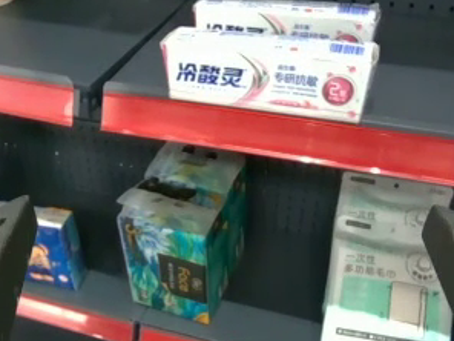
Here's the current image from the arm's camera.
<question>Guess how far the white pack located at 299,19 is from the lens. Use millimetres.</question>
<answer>519</answer>
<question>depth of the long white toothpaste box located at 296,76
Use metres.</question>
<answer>0.455</answer>
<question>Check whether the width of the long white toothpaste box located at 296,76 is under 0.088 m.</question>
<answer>yes</answer>
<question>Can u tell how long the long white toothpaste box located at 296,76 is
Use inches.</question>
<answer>7.4</answer>
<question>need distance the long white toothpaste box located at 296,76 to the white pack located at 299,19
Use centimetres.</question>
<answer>10.4</answer>
